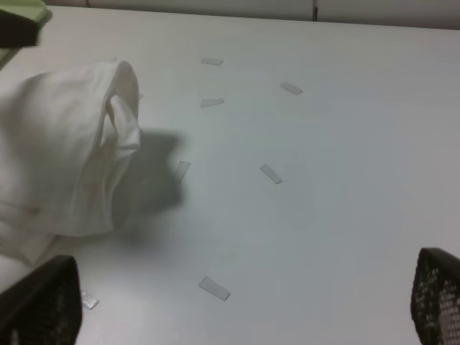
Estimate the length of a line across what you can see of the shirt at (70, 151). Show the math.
True size ≈ 15.1 cm
Edge pixels: (70, 69), (70, 236)
Size in pixels = 236 − 69 = 167 px
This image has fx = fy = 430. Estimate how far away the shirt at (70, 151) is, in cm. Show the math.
Depth = focal length × true size ÷ size in pixels = 430 × 15.1 ÷ 167 = 38.9 cm
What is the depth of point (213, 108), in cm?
55.6
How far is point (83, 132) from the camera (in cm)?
36.6
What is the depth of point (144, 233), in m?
0.435
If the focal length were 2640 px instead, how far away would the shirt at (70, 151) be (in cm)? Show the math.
Depth = focal length × true size ÷ size in pixels = 2640 × 15.1 ÷ 167 = 238.7 cm
